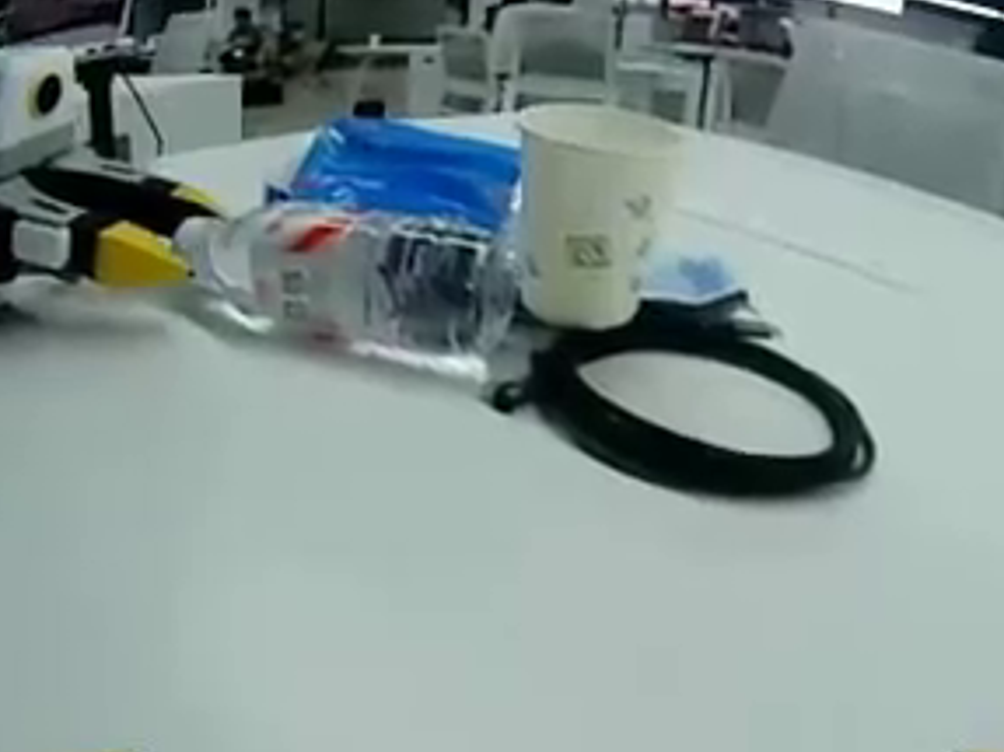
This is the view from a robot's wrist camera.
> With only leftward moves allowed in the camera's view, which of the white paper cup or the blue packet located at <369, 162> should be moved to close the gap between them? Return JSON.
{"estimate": "the white paper cup"}
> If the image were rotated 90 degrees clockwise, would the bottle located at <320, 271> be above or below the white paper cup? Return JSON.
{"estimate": "above"}
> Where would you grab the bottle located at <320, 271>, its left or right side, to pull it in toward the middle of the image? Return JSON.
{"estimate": "right"}
